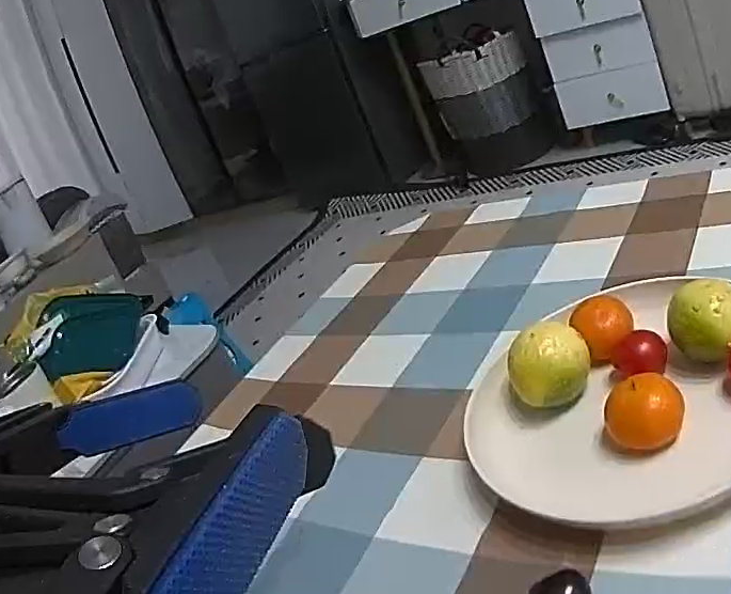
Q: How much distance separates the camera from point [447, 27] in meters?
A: 2.27 m
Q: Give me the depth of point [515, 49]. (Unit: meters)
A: 1.97 m
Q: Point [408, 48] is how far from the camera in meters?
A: 2.25 m
